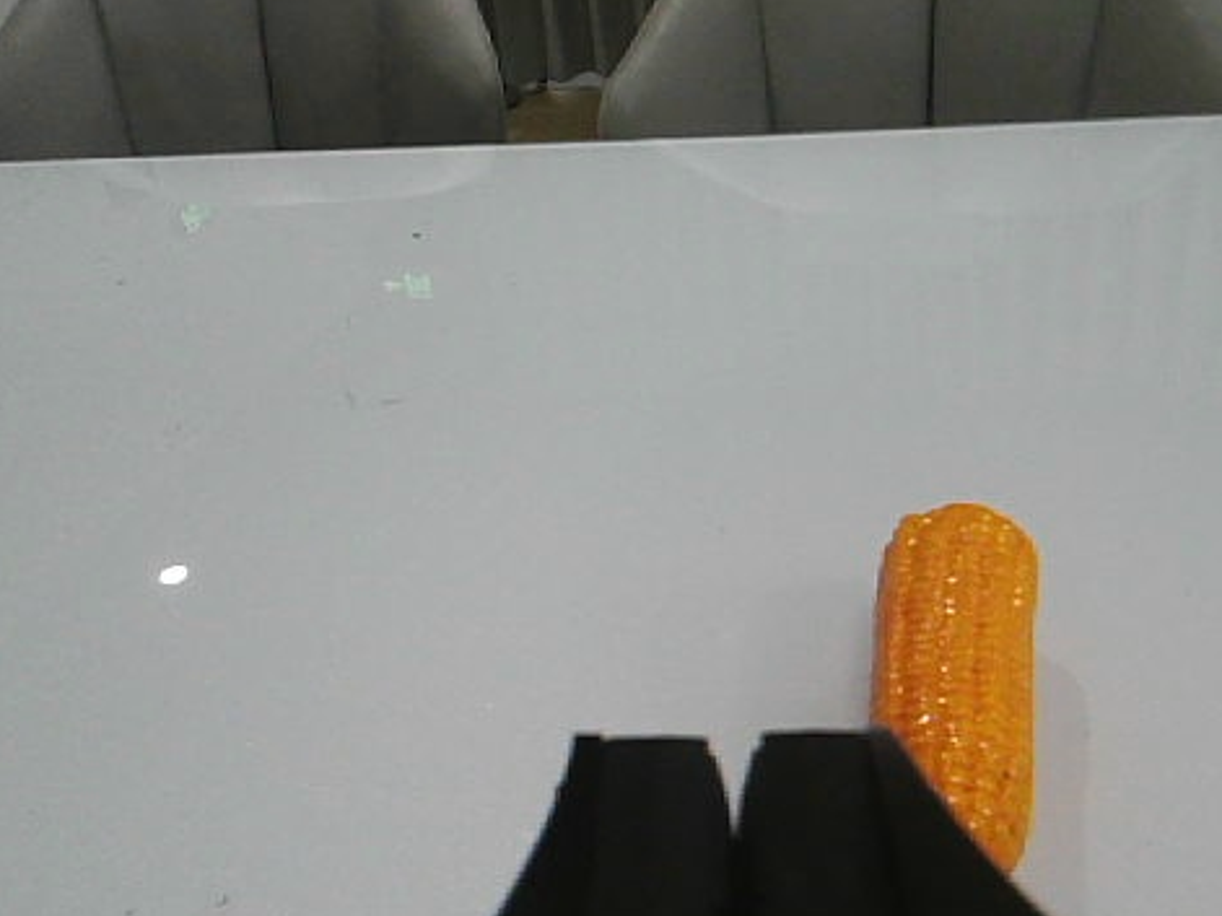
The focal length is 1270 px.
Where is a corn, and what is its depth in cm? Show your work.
Position in the image: (958, 673)
Opposite edges: (872, 685), (1036, 688)
Apparent size = sqrt((1036 - 872)^2 + (688 - 685)^2) = 164 px
Real size: about 4.2 cm
Depth = focal length * real size / apparent size = 1270 * 4.2 / 164 = 32.5 cm
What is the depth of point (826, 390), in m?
0.542
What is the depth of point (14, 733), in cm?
38.5
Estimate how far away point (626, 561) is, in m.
0.441
